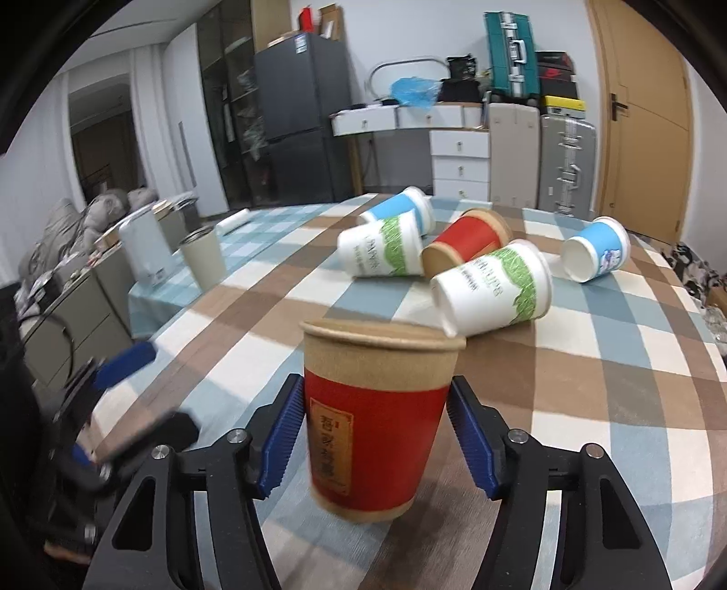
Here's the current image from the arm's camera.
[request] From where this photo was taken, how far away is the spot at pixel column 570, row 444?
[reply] around 14.1 cm
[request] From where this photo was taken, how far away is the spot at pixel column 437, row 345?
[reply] around 9.3 cm
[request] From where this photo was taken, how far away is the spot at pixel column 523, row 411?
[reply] around 17.1 cm
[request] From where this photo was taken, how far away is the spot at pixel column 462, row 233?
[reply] around 26.1 cm
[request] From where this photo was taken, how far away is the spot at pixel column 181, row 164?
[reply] around 281.2 cm
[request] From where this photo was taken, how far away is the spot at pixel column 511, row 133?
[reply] around 121.7 cm
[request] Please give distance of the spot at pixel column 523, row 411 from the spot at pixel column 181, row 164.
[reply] around 444.8 cm
